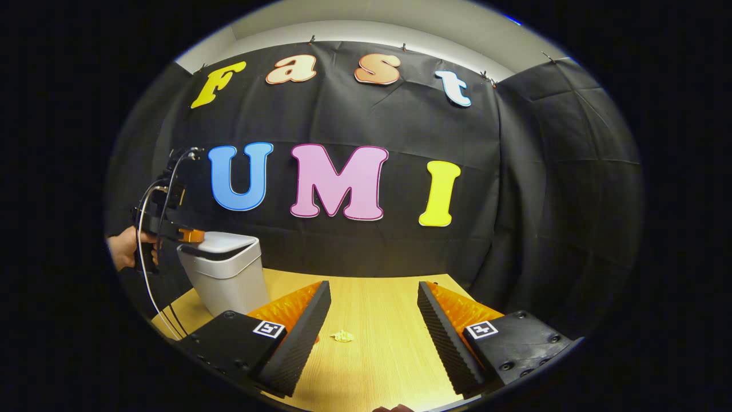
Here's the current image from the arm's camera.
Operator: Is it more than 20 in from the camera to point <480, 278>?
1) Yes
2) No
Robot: 1
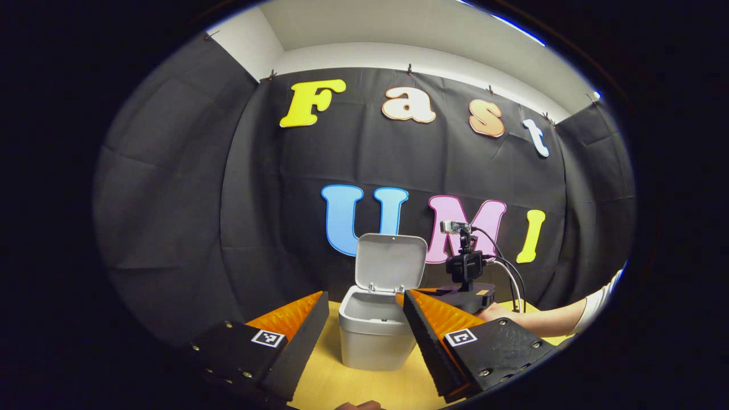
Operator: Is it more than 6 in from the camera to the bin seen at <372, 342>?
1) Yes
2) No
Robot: 1
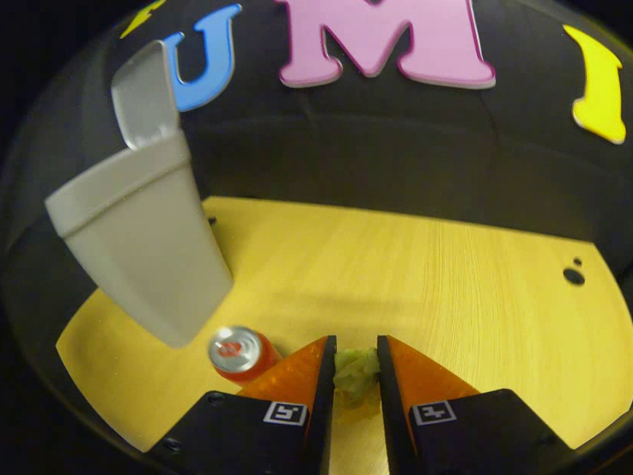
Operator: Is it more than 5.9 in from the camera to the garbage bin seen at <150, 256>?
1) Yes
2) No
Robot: 1
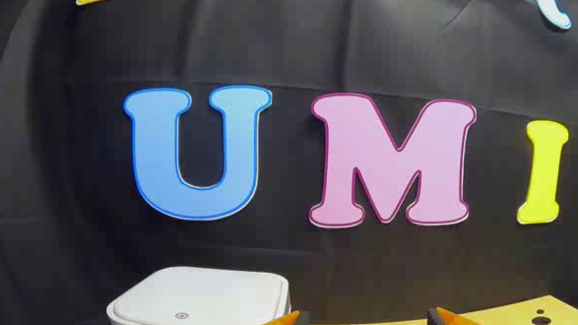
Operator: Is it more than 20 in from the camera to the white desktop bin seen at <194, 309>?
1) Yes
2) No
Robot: 2
